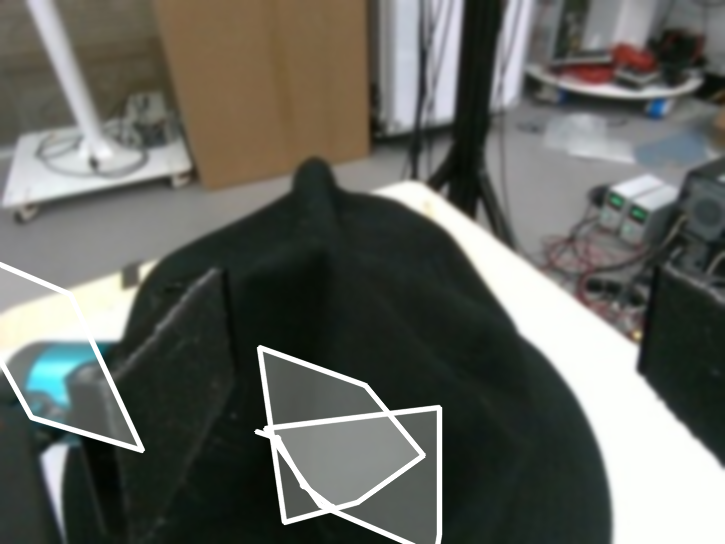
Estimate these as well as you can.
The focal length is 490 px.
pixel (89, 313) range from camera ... 0.587 m.
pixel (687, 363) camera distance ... 0.076 m.
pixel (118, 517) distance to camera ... 0.065 m.
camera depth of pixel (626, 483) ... 0.379 m.
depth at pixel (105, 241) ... 1.827 m.
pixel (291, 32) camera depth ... 1.821 m.
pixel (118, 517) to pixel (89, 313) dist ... 0.594 m.
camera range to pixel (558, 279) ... 1.574 m.
